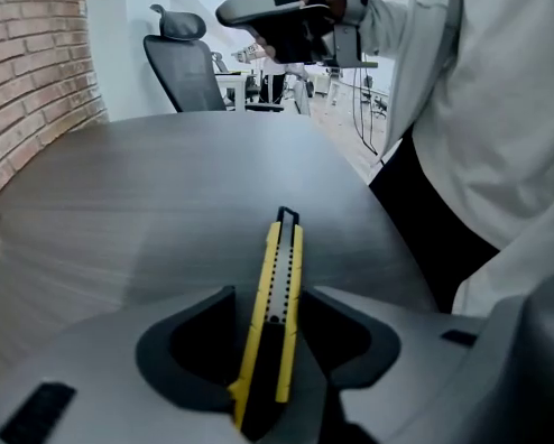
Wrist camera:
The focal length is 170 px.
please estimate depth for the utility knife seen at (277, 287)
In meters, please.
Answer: 0.105 m.
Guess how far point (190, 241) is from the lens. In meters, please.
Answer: 0.134 m.
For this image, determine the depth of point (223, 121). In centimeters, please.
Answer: 31.9 cm.
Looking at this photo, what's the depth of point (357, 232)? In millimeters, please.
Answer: 163 mm.
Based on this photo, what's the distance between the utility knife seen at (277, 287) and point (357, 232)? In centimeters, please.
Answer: 10.4 cm.
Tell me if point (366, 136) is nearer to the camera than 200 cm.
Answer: No.
